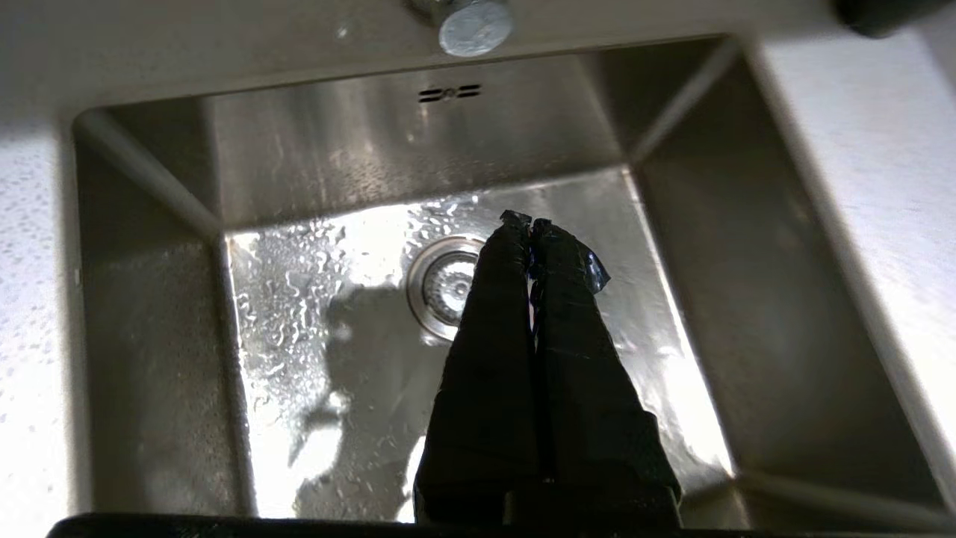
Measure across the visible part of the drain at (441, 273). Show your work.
True size ≈ 10.2 cm
Opposite edges: (425, 327), (452, 237)
Size in pixels = sqrt((452 - 425)^2 + (327 - 237)^2) = 94 px
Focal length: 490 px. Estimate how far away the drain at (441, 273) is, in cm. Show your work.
Depth = focal length * true size / size in pixels = 490 * 10.2 / 94 = 53.2 cm
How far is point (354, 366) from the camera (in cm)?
47.6
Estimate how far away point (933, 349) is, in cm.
33.0
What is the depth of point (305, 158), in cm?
40.1
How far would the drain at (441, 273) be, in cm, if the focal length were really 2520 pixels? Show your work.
Depth = focal length * true size / size in pixels = 2520 * 10.2 / 94 = 273.4 cm
